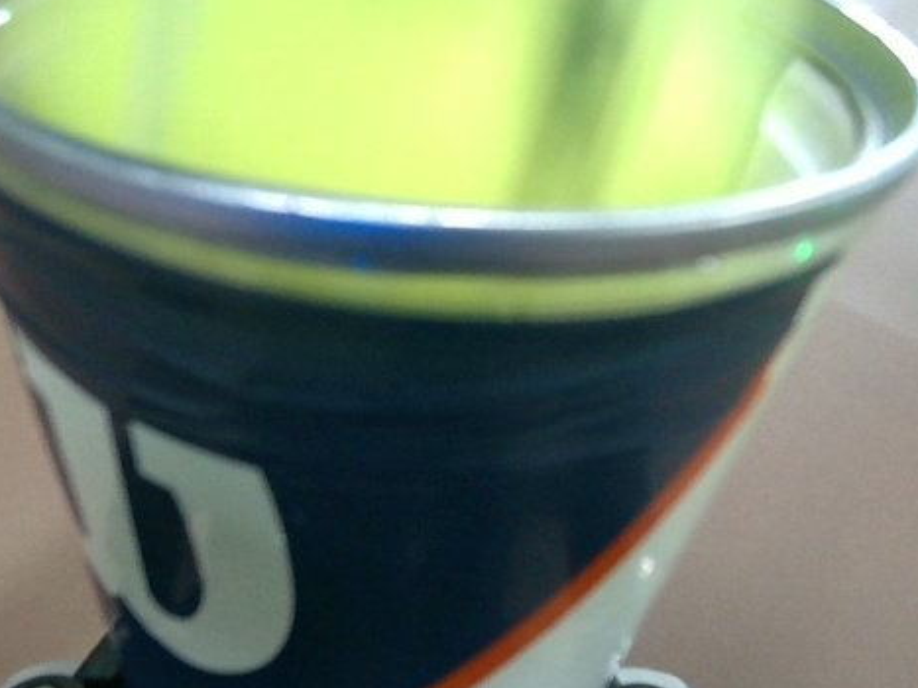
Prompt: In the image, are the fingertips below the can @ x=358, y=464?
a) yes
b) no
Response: a) yes

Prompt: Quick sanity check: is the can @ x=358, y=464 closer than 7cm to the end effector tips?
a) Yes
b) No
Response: b) No

